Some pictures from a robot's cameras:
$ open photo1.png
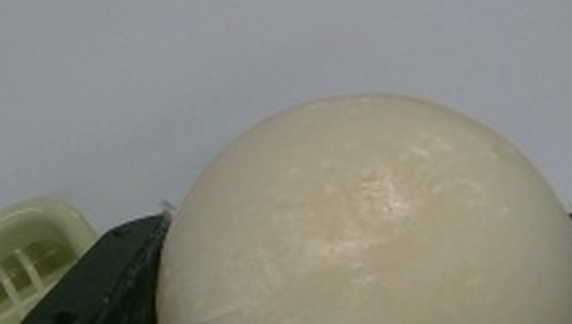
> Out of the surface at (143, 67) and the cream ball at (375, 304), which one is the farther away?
The surface at (143, 67) is further away.
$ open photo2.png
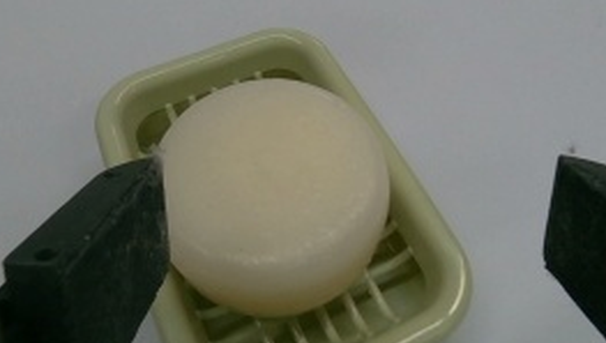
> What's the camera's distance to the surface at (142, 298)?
Close to 9 cm.
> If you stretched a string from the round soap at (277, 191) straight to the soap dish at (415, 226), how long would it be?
About 4 cm.
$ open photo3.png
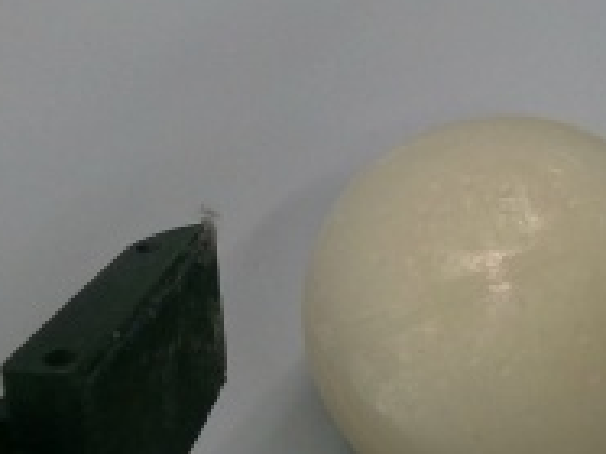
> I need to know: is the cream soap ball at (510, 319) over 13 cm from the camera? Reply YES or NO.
NO
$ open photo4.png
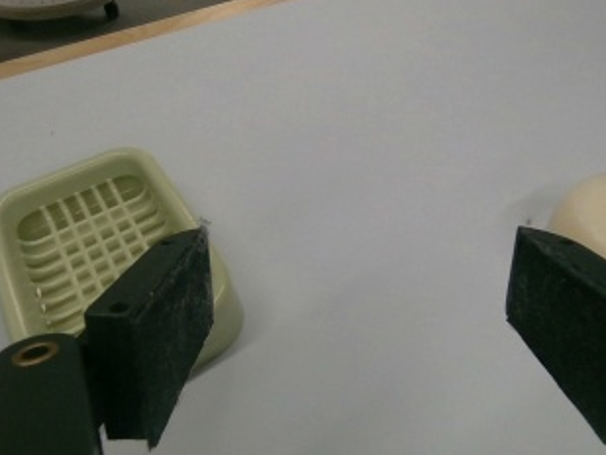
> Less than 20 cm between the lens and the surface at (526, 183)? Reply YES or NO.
NO
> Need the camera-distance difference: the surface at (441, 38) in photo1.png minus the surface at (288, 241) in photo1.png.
20 cm.
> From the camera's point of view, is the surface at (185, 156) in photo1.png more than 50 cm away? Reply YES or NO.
NO
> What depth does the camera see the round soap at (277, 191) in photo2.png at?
I'd estimate 14 cm.
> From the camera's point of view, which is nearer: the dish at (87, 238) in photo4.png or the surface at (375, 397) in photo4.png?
Looks like the surface at (375, 397) in photo4.png.
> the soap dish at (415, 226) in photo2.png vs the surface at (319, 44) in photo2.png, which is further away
The farther one is the surface at (319, 44) in photo2.png.
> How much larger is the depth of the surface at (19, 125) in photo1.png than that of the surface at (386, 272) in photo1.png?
It's 19 cm farther away.
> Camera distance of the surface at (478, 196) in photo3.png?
11 cm, roughly.
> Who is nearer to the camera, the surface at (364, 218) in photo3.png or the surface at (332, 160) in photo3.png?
the surface at (364, 218) in photo3.png
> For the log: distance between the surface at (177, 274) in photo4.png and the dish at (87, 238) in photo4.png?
Just about 16 cm.
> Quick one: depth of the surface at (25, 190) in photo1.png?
Roughly 24 cm.
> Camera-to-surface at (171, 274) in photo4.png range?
The surface at (171, 274) in photo4.png sits about 8 cm away.
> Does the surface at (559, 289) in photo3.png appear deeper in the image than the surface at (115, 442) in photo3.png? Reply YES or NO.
YES
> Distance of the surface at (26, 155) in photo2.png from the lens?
Approximately 20 cm.
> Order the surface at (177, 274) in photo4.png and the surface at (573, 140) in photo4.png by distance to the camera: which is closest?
Closer: the surface at (177, 274) in photo4.png
